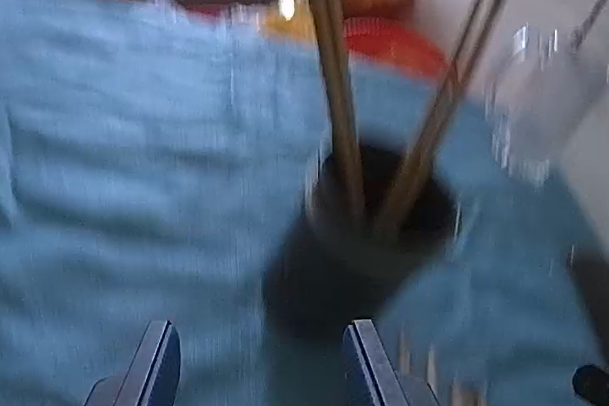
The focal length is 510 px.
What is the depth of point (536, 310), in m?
0.366
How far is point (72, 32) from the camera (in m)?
0.448
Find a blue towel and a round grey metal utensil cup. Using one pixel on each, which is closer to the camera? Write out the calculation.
Blue towel: at (82, 170), depth ≈ 33.0 cm
Round grey metal utensil cup: at (332, 273), depth ≈ 24.9 cm
Depths: 24.9 < 33.0
Answer: round grey metal utensil cup
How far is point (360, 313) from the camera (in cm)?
26.6
